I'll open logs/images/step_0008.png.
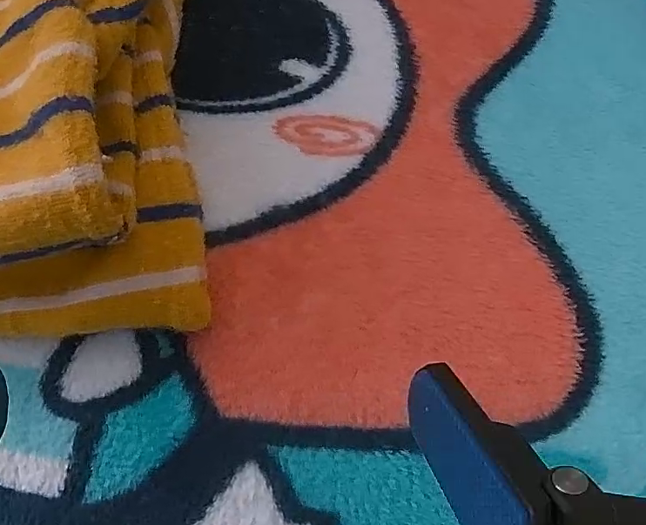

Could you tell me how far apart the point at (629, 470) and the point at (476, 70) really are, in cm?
~16.4cm
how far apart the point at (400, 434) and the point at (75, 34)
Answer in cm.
~14.8cm
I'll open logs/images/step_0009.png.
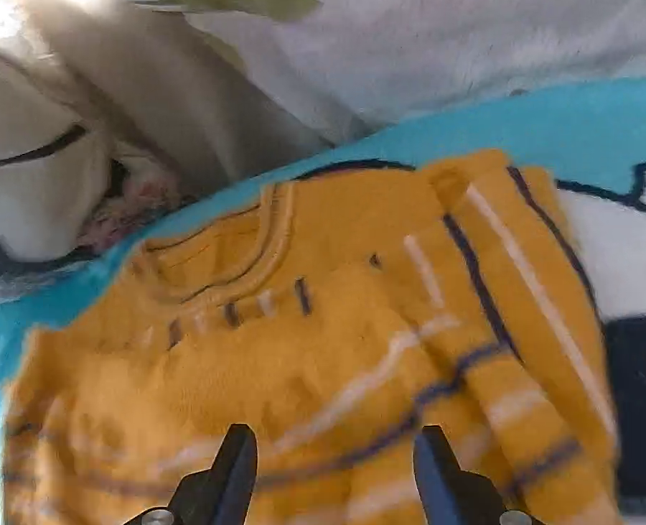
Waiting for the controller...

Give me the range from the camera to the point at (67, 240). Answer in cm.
~31.5cm
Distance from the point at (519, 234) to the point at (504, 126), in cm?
~9.2cm
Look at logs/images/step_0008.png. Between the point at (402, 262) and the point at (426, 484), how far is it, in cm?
~7.1cm
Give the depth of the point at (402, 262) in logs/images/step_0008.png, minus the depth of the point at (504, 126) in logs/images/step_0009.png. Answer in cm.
-4.5cm
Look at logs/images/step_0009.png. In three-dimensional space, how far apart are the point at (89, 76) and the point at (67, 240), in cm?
~13.1cm
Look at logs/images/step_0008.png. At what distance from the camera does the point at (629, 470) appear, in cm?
~15.2cm
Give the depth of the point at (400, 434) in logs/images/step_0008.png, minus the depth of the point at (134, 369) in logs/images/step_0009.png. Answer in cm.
-6.6cm
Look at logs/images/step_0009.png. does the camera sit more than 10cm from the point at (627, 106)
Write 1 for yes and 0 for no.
1
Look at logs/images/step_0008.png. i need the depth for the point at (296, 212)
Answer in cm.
~17.8cm
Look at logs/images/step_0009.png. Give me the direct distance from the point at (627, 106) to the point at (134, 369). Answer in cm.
~30.5cm
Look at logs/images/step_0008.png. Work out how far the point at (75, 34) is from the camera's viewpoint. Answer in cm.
~12.6cm
